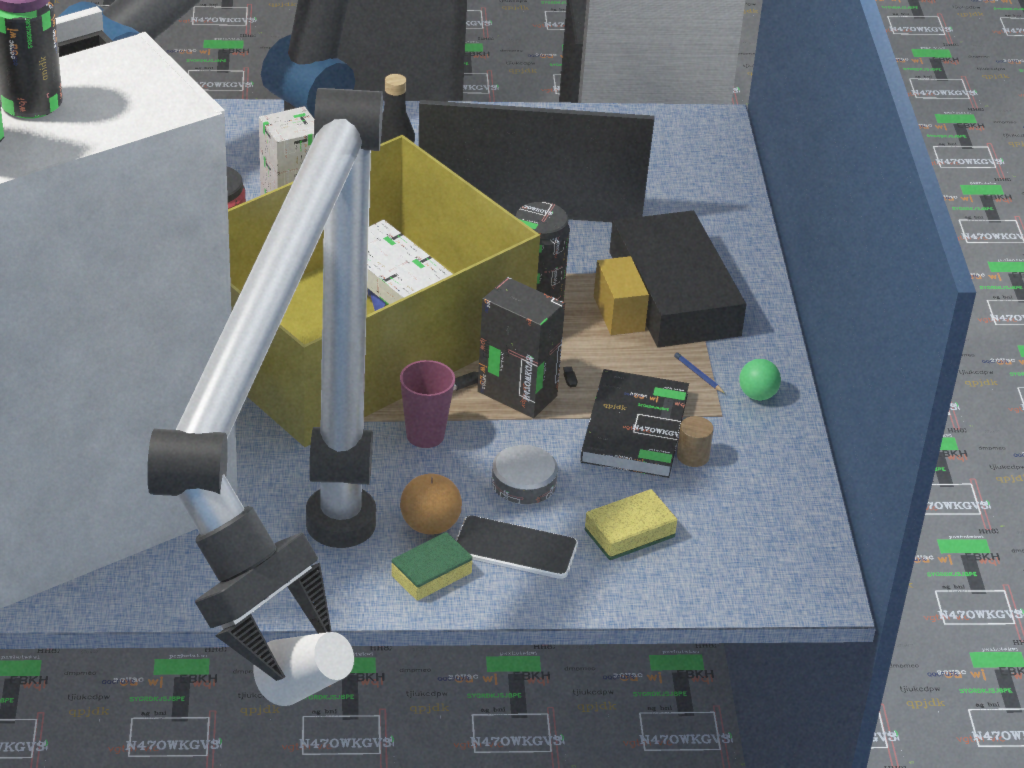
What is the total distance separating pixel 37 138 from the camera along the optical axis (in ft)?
8.135

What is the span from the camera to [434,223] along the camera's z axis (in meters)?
3.311

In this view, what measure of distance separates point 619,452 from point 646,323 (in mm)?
300

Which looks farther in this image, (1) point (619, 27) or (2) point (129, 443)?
(1) point (619, 27)

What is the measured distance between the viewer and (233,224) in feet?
10.327

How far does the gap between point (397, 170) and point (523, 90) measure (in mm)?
1973

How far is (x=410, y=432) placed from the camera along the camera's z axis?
3028mm

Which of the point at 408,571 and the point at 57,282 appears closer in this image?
the point at 57,282

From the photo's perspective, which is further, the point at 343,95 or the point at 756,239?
the point at 756,239

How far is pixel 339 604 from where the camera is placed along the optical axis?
9.223ft

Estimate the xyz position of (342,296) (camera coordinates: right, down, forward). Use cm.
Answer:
(-19.9, -10.3, 270.1)

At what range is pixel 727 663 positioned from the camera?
154.13 inches

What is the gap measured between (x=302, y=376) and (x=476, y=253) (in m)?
0.417

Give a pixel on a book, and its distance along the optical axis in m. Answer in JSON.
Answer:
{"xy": [635, 423], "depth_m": 3.063}

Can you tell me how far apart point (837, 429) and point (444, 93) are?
1.929 m

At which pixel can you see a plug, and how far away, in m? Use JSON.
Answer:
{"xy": [466, 380], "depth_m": 3.124}

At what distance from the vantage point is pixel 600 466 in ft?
9.935

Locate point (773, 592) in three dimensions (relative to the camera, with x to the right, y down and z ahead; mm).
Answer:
(326, 260, 2866)

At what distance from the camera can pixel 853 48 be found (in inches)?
117.18
